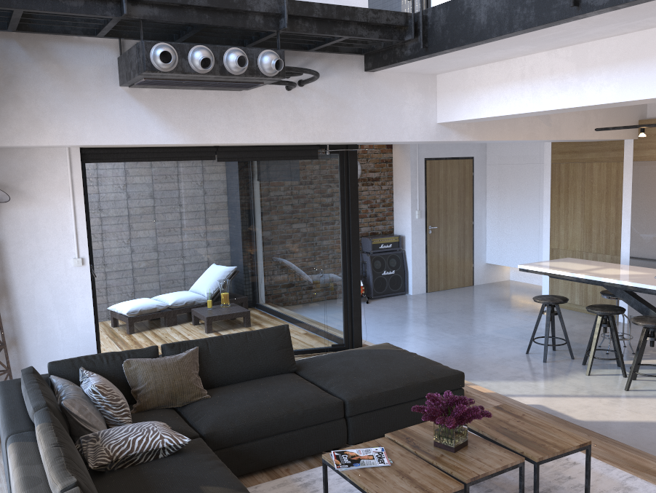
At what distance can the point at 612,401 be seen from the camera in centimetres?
543

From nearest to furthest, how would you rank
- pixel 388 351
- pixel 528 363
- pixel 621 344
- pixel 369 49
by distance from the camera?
pixel 388 351 < pixel 369 49 < pixel 528 363 < pixel 621 344

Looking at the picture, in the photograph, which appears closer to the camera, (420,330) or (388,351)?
(388,351)

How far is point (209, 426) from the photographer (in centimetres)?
378

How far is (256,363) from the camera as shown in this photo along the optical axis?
457cm

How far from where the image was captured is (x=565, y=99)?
4.85m

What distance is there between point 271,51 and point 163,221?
2217 millimetres

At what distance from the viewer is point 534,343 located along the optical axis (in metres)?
7.25

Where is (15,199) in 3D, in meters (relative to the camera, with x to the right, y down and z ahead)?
(-2.31, -0.34, 4.80)

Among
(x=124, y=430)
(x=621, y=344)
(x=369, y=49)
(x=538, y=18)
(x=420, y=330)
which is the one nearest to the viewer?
(x=124, y=430)

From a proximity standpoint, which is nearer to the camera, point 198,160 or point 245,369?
point 245,369

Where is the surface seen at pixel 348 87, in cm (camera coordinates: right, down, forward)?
(17, -138, 565)

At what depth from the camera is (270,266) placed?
248 inches

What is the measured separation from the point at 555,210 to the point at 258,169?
15.1 feet

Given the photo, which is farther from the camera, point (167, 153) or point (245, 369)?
point (167, 153)

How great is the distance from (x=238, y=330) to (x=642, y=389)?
3.75 metres

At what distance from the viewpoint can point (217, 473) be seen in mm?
3146

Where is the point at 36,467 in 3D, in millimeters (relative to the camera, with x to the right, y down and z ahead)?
(-1279, 965, 2814)

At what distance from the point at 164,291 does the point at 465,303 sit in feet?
16.0

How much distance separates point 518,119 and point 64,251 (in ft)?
14.9

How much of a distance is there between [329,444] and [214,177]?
2951 millimetres

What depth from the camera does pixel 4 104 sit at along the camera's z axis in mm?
4355

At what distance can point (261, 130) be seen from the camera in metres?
5.28
